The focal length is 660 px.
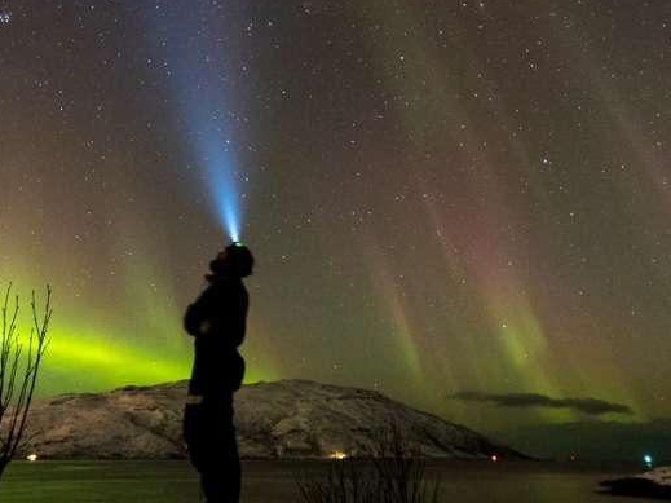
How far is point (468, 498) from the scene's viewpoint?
4721 cm

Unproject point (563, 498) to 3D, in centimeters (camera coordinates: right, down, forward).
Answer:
(1571, 1787, 5132)

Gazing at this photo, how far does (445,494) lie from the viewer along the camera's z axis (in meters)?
47.6

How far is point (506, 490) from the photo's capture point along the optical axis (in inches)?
2327

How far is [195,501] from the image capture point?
4408 centimetres

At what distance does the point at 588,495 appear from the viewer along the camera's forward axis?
180ft

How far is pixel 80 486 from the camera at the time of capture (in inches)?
2394

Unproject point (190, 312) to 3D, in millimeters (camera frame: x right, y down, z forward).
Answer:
(-1933, 796, 8412)

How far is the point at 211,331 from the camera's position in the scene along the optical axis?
835cm

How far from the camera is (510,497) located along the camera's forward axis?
50.2 m

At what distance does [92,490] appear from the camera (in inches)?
2172
